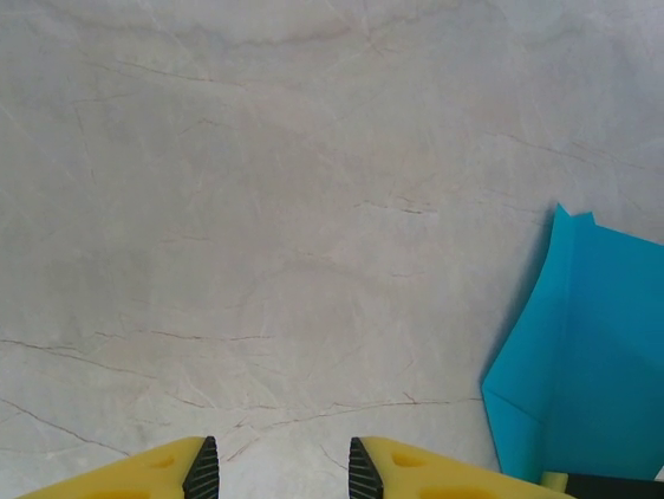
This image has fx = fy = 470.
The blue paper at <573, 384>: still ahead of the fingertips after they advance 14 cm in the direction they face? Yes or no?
no
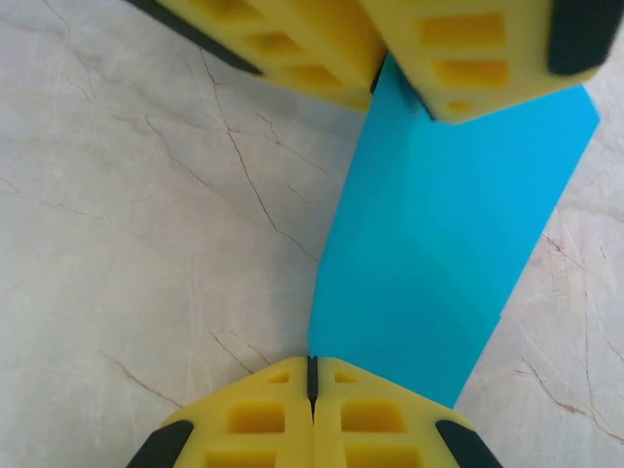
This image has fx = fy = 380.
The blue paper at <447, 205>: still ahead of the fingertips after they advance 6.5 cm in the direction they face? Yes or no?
no
